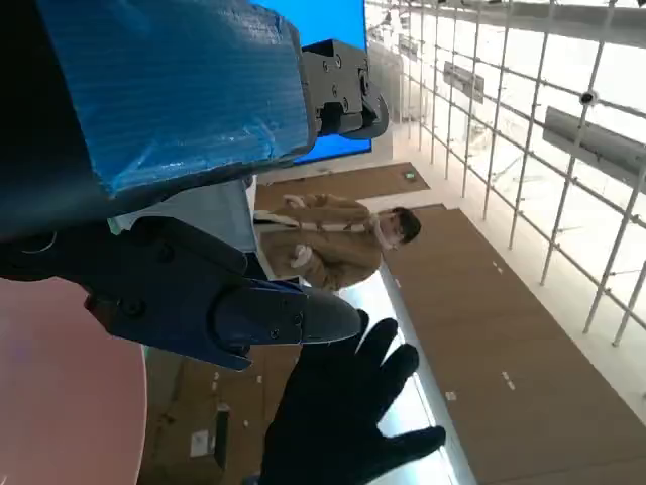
Of the two, the point at 535,172 and the point at 158,360, which one is farther back?
A. the point at 158,360
B. the point at 535,172
B
What is the distance between the point at 158,360 and the point at 495,321, measured point to point?
A. 2.4 m
B. 4.6 m
A
Is the point at 593,91 set back farther from the camera than the point at 485,395?
A. No
B. Yes
B
Depth check: which is nearer the camera, the point at 514,62 or the point at 495,321?
A. the point at 495,321
B. the point at 514,62
A
Give me the direct distance from the point at 604,345 to the point at 535,172.
A. 1.7 m
B. 0.5 m
C. 0.3 m
D. 1.0 m
A
the camera and the point at 604,345 more than 5 m apart?
A. No
B. Yes
A
